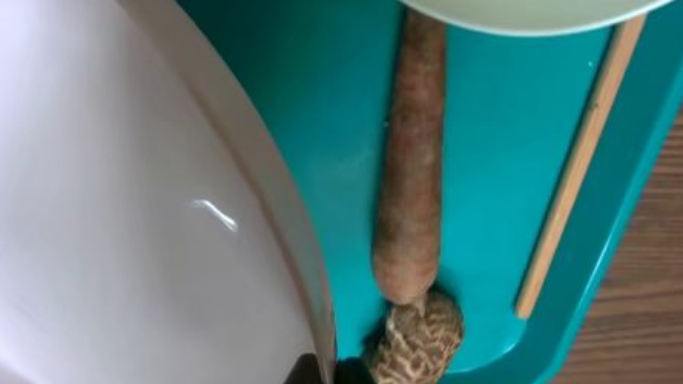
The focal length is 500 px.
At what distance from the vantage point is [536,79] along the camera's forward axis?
0.17 m

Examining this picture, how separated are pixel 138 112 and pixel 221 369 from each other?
6.5 centimetres

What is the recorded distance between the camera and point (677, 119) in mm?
181

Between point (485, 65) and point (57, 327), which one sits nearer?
point (57, 327)

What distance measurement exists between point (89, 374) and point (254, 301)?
0.204ft

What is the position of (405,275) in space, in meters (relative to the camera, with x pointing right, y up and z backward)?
(0.024, -0.032, -0.189)

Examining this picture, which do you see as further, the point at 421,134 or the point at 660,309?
the point at 660,309

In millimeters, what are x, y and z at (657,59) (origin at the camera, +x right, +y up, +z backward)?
(100, 42, -159)

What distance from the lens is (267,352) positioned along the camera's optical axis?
11.3 centimetres

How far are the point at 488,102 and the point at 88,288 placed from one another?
13.9 centimetres

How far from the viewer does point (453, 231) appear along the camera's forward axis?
209 millimetres

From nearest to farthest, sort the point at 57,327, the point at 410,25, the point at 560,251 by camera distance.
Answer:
the point at 57,327, the point at 410,25, the point at 560,251

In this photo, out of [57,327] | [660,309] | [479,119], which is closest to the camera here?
[57,327]

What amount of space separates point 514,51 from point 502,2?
4.8 cm

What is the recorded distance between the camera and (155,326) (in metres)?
0.12

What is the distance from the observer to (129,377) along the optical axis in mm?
132

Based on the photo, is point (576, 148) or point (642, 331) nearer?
point (576, 148)

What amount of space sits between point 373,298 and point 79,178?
15.1 cm

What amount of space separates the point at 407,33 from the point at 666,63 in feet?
0.27

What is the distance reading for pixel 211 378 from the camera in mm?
124

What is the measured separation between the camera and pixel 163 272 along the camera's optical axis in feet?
0.38

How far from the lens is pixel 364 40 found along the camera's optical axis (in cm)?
16.7

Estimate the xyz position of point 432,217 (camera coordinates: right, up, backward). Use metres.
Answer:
(0.032, -0.009, -0.180)
